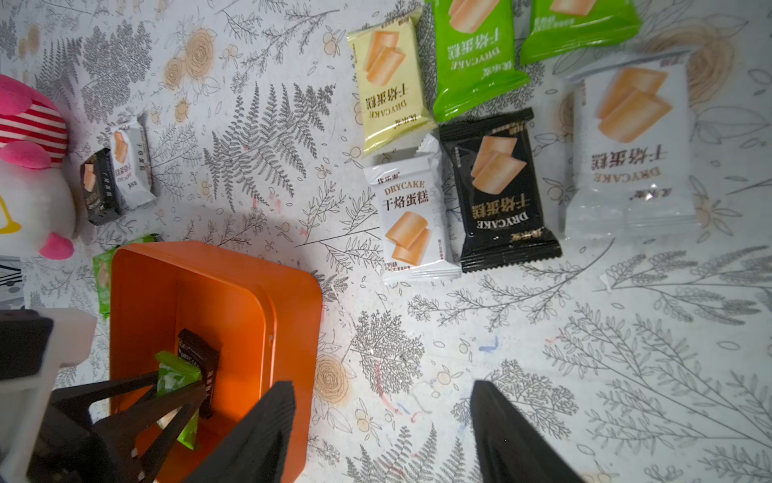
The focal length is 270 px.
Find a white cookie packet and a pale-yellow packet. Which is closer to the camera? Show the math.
White cookie packet: pixel (633, 197), depth ≈ 13.8 cm
Pale-yellow packet: pixel (384, 46), depth ≈ 17.9 cm
Depths: 13.8 < 17.9
Answer: white cookie packet
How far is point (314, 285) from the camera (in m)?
0.221
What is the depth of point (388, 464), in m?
0.213
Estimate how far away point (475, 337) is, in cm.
18.3
